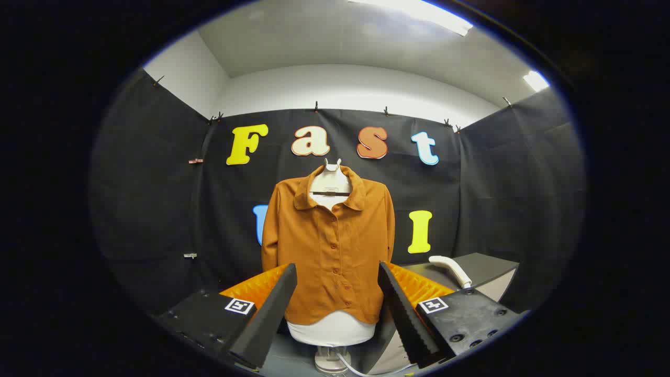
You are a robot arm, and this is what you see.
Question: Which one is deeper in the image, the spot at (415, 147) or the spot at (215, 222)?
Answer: spot at (415, 147)

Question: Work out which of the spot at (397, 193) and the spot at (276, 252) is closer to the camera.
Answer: spot at (276, 252)

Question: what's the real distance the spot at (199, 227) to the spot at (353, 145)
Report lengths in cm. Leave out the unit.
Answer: 119.6

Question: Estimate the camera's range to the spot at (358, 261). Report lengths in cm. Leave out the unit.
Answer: 51.4

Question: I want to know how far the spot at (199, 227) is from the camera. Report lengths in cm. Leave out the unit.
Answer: 84.2

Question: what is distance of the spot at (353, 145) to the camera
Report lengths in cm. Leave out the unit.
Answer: 103.2

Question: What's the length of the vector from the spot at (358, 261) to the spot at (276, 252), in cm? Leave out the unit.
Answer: 27.1

